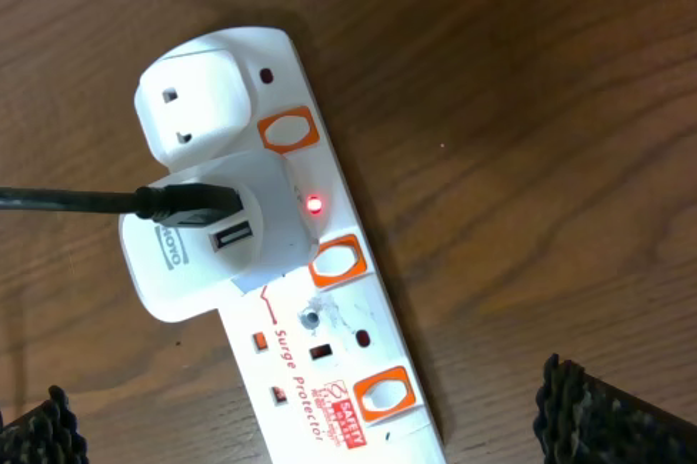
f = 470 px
fingertips → the white adapter at (226, 104) ... 13 centimeters
